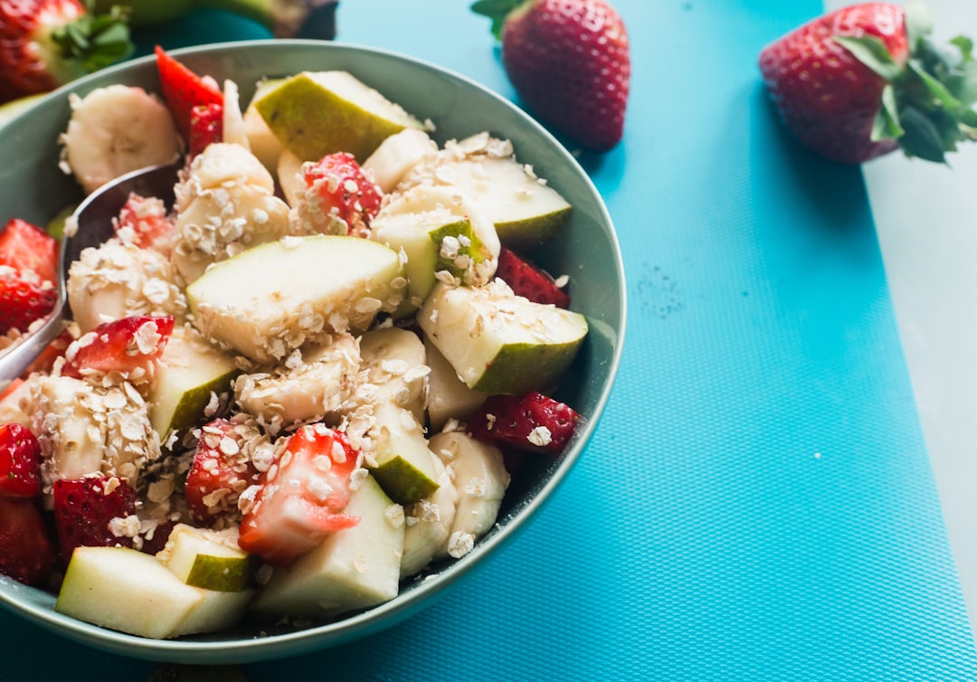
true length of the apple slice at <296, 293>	55 millimetres
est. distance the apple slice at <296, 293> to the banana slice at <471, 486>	66 millimetres
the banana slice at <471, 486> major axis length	29 millimetres
